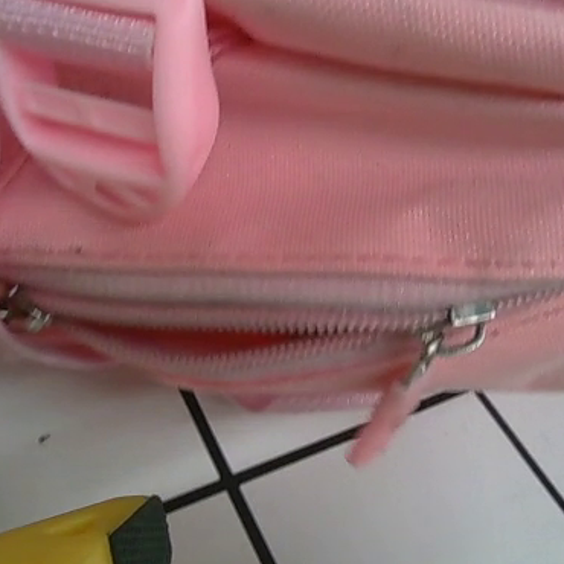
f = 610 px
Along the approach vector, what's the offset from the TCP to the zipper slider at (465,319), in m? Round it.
0.02 m
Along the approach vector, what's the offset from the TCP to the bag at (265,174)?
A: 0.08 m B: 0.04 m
B
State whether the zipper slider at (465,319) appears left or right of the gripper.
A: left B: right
B
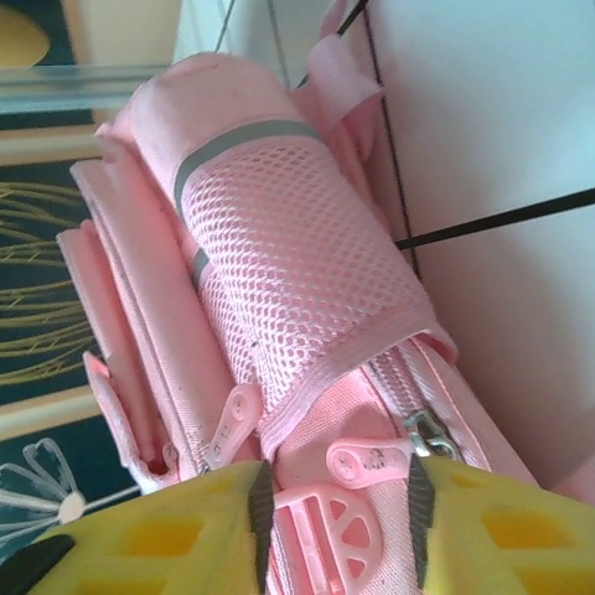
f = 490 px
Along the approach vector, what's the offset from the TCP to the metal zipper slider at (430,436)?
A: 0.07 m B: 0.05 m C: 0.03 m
C
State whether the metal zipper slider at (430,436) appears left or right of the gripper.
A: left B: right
B
